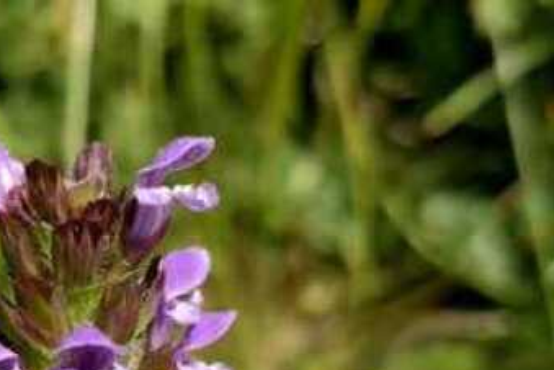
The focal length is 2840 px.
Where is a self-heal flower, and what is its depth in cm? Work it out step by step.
Location: (167, 197)
Edges: (128, 251), (203, 138)
Apparent size = sqrt((203 - 128)**2 + (251 - 138)**2) = 136 px
True size ~ 1.0 cm
Distance from the camera = focal length * true size / apparent size = 2840 * 1.0 / 136 = 20.9 cm
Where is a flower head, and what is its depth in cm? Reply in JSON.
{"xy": [80, 326], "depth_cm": 20.8}
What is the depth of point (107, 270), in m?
0.210
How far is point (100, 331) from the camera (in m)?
0.209
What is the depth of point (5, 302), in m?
0.212
